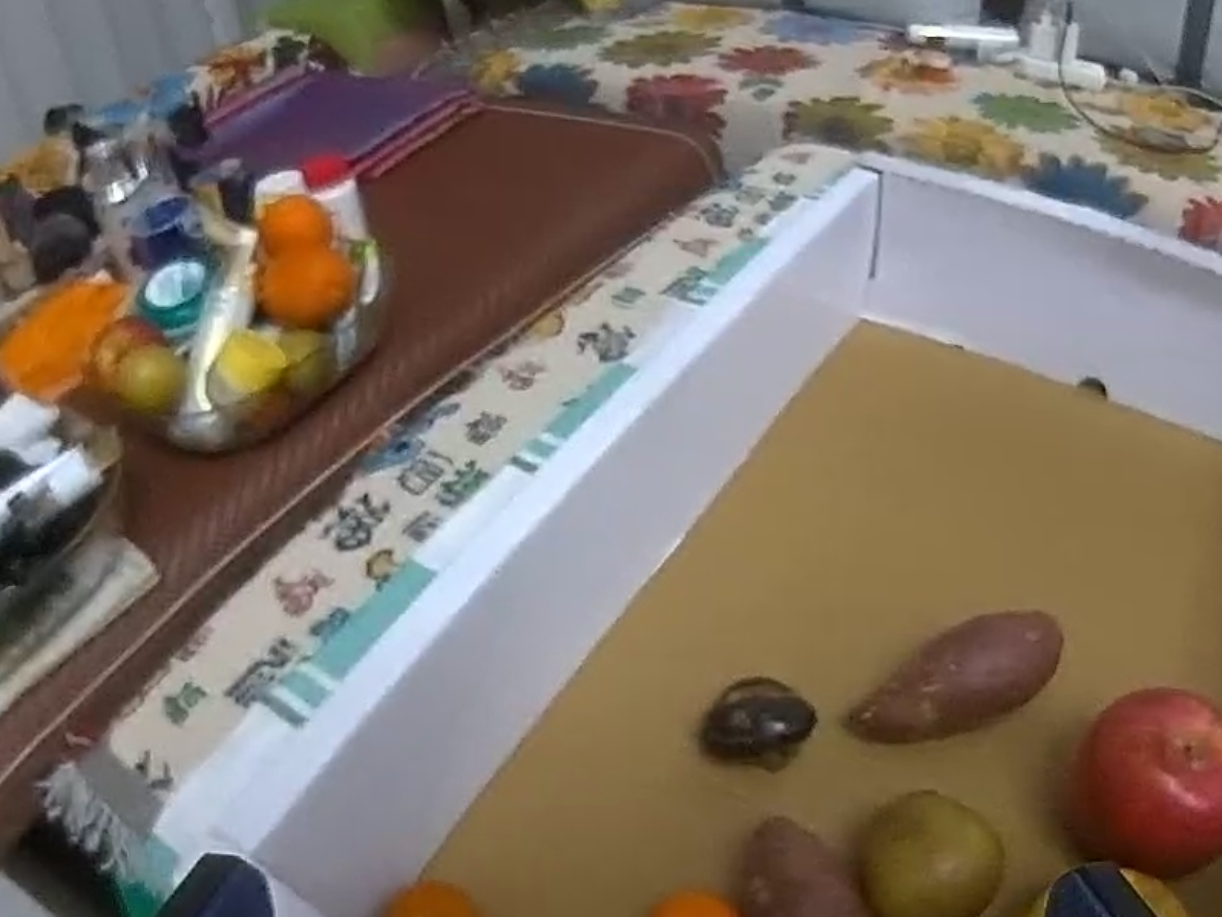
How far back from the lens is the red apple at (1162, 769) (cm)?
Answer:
Maybe 27.5cm.
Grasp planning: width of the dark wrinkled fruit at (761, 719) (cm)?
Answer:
It measures about 3.5cm.
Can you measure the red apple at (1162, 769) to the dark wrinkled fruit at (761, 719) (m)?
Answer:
0.142m
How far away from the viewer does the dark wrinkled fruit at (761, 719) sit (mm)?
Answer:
It's about 335mm away.
